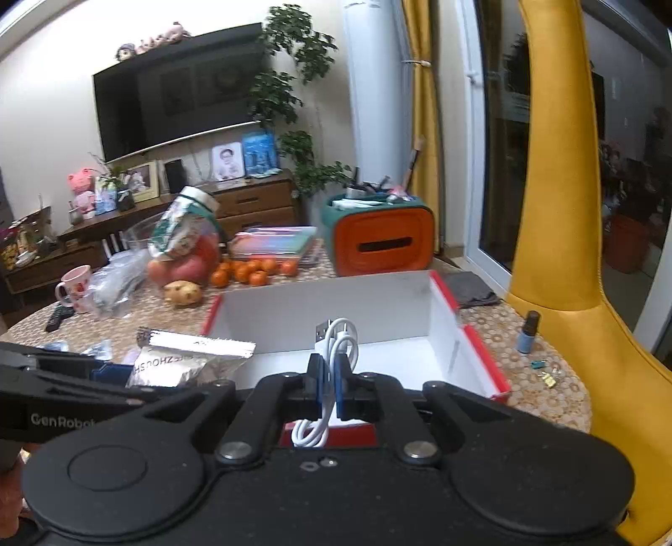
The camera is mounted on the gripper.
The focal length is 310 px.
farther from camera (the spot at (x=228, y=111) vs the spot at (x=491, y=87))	The spot at (x=228, y=111)
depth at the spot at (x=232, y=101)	1.596 m
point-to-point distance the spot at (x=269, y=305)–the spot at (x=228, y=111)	1.738 m
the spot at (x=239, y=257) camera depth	0.662 m
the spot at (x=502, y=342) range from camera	0.395 m
